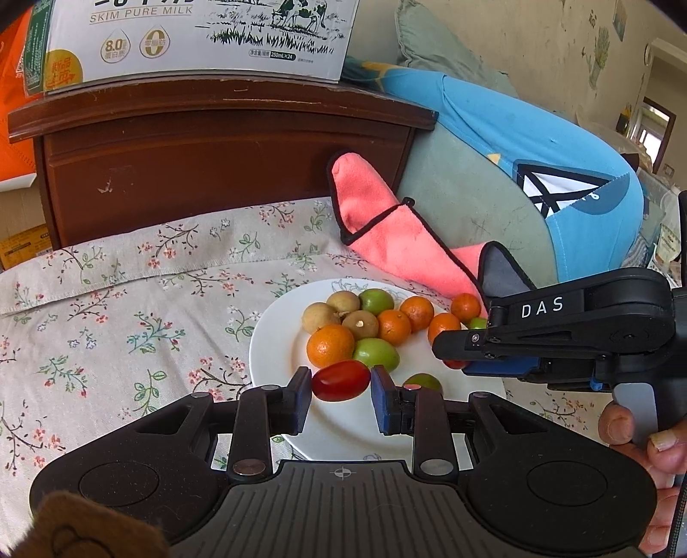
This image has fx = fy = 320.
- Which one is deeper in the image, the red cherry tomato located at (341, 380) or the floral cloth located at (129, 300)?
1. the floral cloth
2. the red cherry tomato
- 1
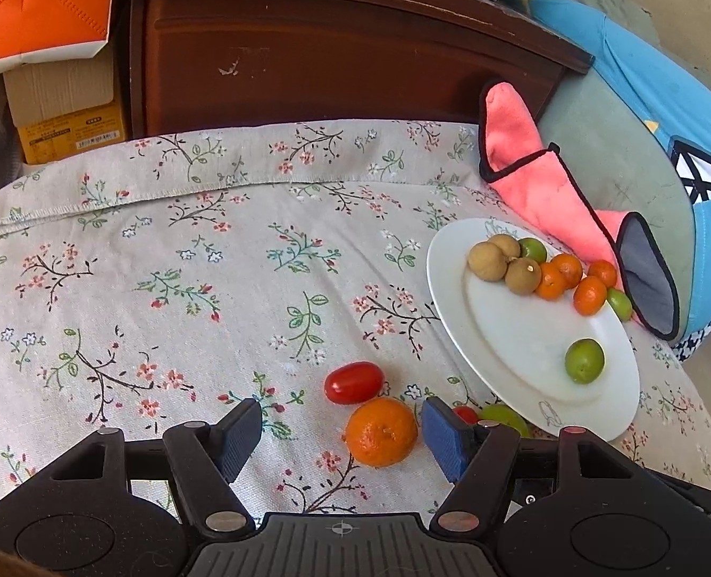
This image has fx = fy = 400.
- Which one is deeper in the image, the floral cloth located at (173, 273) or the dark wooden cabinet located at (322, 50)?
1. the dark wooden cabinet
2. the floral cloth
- 1
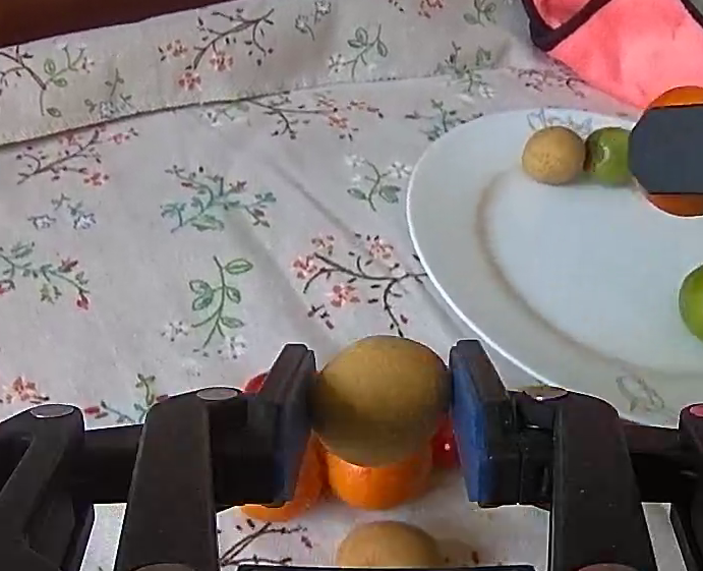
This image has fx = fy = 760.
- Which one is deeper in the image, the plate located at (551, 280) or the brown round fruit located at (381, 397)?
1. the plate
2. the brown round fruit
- 1
